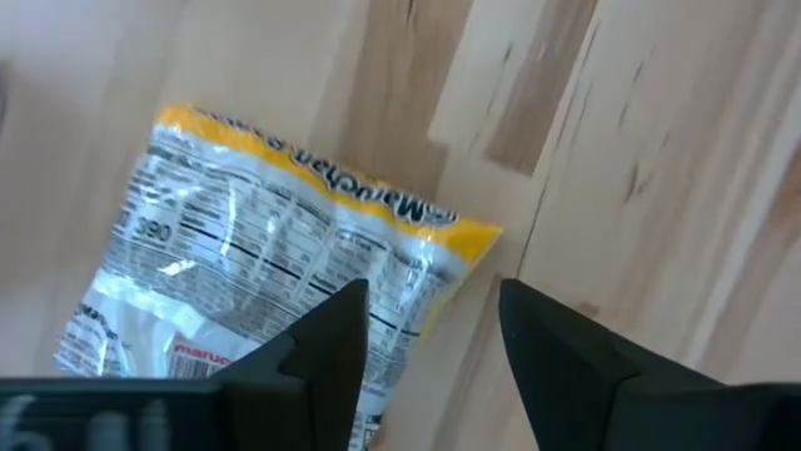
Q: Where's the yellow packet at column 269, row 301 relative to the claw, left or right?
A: left
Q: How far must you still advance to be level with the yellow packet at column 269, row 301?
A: 1.6 cm
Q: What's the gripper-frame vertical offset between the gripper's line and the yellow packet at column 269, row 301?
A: 1.0 cm down
